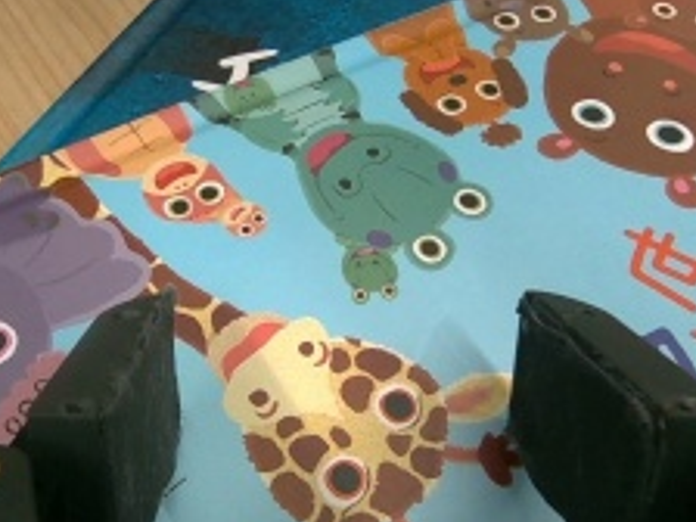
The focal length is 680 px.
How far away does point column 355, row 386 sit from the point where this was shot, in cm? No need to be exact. ~11 cm
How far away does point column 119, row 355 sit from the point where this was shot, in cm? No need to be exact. ~7 cm
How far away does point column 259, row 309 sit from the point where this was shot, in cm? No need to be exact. ~12 cm
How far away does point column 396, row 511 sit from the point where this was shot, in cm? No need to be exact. ~10 cm
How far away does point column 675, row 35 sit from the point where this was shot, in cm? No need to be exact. ~17 cm
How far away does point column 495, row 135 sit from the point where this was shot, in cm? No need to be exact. ~15 cm
